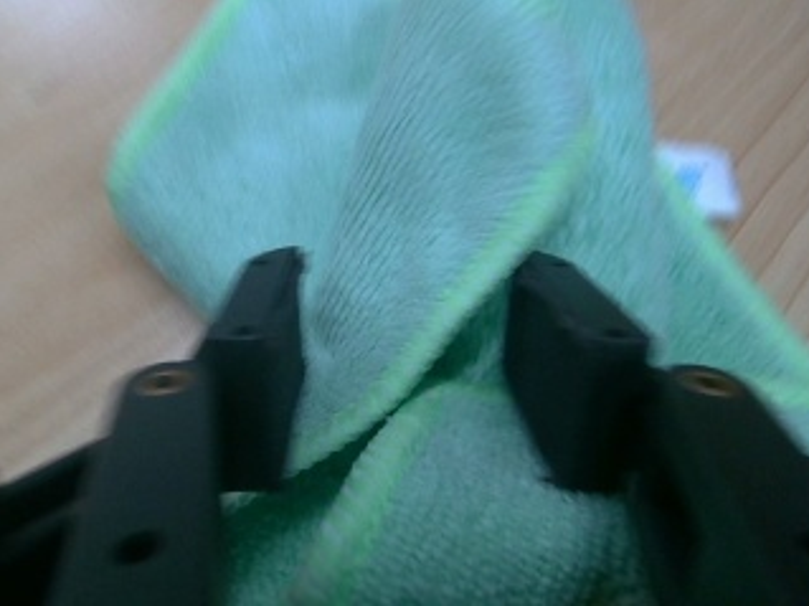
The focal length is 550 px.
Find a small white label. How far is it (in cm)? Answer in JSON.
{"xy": [701, 163], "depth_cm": 15.1}
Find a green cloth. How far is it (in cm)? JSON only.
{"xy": [409, 135], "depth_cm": 11.0}
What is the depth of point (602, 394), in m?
0.07
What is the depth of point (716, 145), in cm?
15.4
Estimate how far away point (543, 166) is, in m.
0.10
